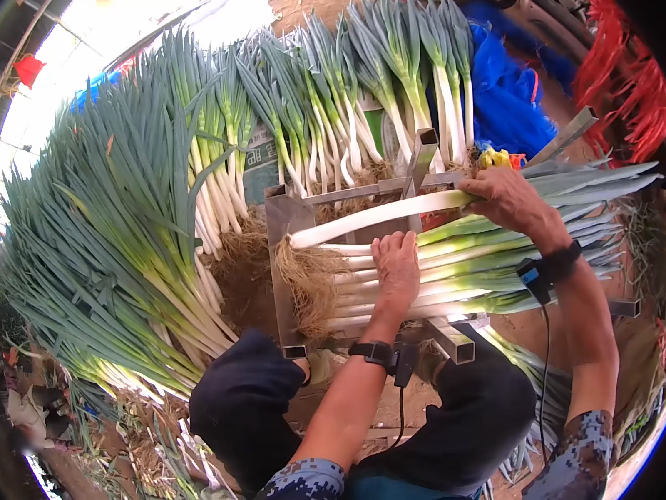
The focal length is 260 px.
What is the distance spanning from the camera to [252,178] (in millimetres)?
818

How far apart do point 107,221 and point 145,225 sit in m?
0.120

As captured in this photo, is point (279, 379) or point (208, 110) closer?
point (279, 379)

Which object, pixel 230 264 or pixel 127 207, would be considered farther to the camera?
pixel 230 264

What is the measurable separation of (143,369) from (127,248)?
0.379 metres

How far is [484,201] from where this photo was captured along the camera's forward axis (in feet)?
1.075

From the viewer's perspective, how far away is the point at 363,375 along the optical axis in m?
0.334

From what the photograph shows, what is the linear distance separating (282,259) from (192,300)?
407 millimetres

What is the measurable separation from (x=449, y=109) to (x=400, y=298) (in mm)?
591

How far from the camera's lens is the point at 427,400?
0.632 metres

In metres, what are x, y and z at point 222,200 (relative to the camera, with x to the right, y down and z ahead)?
(-0.336, -0.154, 0.723)

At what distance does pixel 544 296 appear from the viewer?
0.262 m

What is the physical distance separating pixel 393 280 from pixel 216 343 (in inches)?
22.52

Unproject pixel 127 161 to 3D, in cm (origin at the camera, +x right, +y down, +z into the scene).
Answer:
(-57.0, -25.3, 51.3)

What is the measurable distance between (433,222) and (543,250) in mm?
427

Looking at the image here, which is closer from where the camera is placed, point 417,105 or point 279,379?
point 279,379

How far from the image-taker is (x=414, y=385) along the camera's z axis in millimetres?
641

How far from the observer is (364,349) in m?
0.363

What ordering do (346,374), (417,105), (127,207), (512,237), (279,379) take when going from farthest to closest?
(417,105) > (127,207) > (512,237) > (279,379) > (346,374)

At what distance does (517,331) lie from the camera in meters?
0.616

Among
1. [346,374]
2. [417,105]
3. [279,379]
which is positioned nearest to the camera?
[346,374]

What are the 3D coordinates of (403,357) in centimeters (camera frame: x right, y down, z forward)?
(11.1, 16.5, 36.2)

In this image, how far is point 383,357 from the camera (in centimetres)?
35.5
